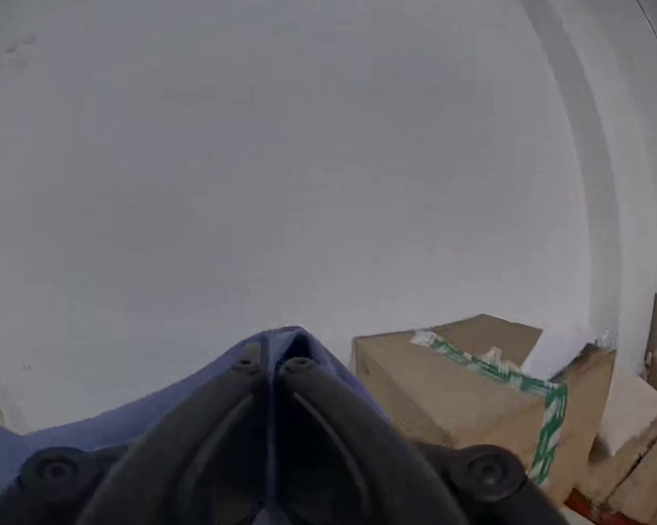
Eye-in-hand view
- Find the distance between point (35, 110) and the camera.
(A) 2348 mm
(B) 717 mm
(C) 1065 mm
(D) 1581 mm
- (B)
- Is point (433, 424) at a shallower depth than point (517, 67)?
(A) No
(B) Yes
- (B)
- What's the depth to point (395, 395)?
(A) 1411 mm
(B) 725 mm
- (B)
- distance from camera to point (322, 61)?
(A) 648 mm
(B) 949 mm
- (B)
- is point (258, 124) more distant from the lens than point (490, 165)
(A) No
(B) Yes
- (A)
